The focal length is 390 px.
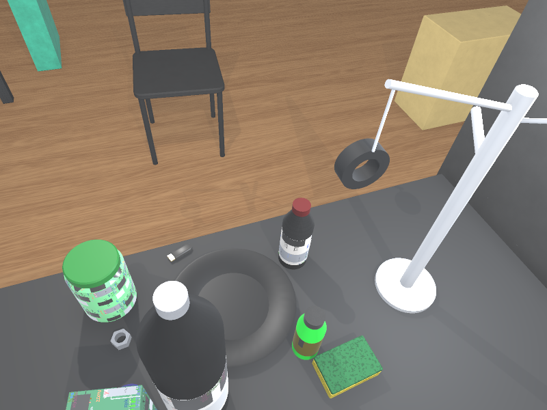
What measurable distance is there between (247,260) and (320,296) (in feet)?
0.485

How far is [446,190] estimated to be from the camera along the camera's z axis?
89.2 centimetres

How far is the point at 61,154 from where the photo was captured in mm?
2218

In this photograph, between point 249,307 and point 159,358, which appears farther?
point 249,307

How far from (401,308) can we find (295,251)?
0.208 metres

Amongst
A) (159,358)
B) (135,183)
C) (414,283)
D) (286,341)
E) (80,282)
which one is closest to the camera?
(159,358)

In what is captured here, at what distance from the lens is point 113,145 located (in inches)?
90.31

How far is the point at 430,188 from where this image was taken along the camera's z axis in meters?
0.895

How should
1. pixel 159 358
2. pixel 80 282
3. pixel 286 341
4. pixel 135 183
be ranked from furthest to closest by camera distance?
pixel 135 183, pixel 286 341, pixel 80 282, pixel 159 358

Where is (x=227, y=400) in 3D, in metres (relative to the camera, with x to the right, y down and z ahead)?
(-0.065, 0.277, 0.556)

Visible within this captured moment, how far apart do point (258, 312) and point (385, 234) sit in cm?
31.1

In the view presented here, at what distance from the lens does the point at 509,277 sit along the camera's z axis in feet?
2.461

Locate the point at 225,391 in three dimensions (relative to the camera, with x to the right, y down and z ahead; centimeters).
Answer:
(-6.3, 24.2, 51.0)

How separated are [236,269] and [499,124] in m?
0.471

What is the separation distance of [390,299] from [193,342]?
1.401 ft

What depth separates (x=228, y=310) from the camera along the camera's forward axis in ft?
2.183

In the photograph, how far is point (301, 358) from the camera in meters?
0.621

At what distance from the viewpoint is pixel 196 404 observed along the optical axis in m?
0.452

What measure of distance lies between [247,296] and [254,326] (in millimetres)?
57

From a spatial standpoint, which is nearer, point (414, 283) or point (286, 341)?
point (286, 341)

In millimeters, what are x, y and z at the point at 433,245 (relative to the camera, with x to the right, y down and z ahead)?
(246, 63, 605)

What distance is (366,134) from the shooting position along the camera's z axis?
98.99 inches

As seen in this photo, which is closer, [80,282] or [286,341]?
[80,282]
